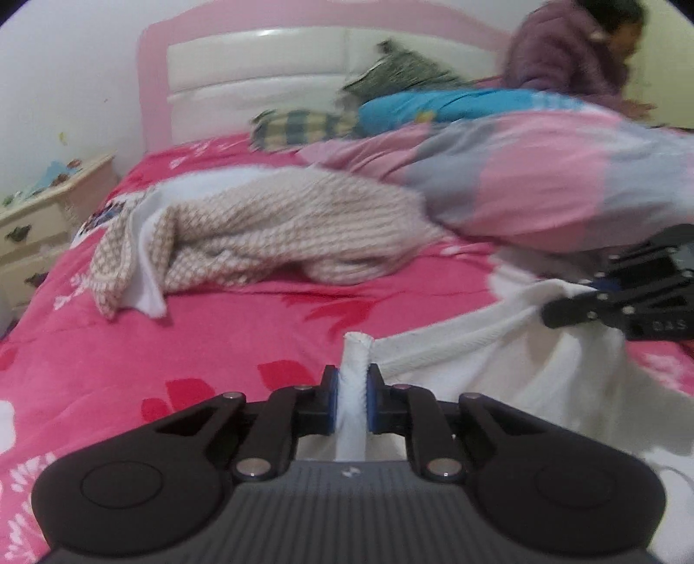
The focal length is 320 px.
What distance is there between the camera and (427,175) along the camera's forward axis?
0.475 meters

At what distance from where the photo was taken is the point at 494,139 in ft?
1.292

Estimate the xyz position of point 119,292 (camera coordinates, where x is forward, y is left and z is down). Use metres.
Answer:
(0.302, 0.265, -0.002)

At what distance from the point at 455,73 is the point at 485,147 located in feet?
2.466

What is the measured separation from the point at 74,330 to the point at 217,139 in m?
0.850

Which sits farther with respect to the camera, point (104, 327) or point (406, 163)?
point (406, 163)

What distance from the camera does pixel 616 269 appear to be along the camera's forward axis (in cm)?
17.8

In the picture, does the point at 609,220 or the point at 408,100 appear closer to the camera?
the point at 609,220

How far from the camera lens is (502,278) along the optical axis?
397 millimetres

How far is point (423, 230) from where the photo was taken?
417mm

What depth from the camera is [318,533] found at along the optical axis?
44 mm

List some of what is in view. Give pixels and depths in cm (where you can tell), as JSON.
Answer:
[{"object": "plaid pillow", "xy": [299, 128], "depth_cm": 81.4}, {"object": "bed", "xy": [217, 339], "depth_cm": 30.8}, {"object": "pink-and-white headboard", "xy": [260, 87], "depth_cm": 88.9}, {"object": "white shirt", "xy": [499, 382]}, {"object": "blue cloth", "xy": [447, 106], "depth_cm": 48.3}, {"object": "pink-and-grey duvet", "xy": [542, 191], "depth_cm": 34.3}]

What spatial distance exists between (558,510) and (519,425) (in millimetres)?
35

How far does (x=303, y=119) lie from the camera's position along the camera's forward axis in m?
0.838

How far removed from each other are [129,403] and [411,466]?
0.929 ft

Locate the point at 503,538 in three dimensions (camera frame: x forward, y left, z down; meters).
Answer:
(0.039, -0.026, 0.042)

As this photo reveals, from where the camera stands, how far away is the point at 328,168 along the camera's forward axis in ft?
2.092

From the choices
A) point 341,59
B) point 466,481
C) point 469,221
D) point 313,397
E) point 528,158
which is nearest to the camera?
point 466,481
